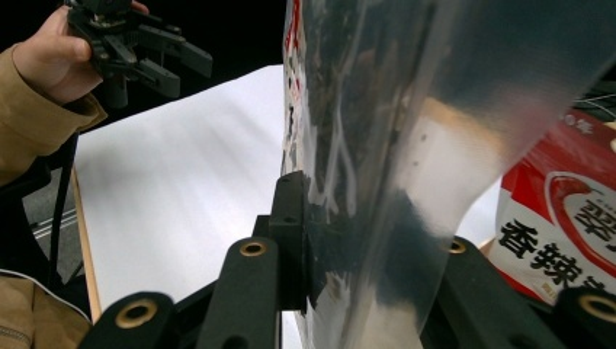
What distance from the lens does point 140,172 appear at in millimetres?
472

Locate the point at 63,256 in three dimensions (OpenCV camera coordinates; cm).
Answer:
(-91.7, 30.4, 117.6)

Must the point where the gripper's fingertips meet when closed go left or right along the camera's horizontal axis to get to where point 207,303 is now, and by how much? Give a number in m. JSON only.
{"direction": "left", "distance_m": 0.031}

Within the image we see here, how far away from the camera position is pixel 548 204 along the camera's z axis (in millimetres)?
211

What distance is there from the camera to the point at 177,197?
0.429 m

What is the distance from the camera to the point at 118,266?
36.0 cm

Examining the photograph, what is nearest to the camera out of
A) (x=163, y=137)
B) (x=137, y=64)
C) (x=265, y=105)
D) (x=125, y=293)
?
(x=137, y=64)

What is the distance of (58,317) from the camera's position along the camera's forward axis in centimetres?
38.4

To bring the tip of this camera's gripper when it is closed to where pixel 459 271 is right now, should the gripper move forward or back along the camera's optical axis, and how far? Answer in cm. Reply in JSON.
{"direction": "back", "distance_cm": 4.5}

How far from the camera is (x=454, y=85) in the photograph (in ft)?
0.138

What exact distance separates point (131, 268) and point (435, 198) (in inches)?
15.41

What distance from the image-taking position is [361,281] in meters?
0.061

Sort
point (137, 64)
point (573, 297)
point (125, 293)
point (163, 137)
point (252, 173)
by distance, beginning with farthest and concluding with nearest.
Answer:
point (163, 137), point (252, 173), point (125, 293), point (137, 64), point (573, 297)

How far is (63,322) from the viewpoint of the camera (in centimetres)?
38.1

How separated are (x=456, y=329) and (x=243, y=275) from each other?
0.138 feet

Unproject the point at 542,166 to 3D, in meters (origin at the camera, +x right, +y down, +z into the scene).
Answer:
(0.154, -0.006, 0.205)

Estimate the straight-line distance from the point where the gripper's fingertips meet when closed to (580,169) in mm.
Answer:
162

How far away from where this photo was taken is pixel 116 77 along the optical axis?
0.356 meters

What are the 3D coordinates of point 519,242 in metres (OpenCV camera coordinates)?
(0.160, 0.050, 0.235)

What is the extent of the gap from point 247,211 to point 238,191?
4.0cm

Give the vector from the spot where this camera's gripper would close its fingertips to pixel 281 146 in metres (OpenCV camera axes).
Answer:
(-0.049, -0.054, 0.376)

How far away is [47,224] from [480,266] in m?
1.638

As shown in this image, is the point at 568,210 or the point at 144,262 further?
the point at 144,262

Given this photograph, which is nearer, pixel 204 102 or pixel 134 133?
pixel 134 133

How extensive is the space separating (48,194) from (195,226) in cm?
141.8

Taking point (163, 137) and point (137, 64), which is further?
point (163, 137)

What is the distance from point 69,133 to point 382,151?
48.1cm
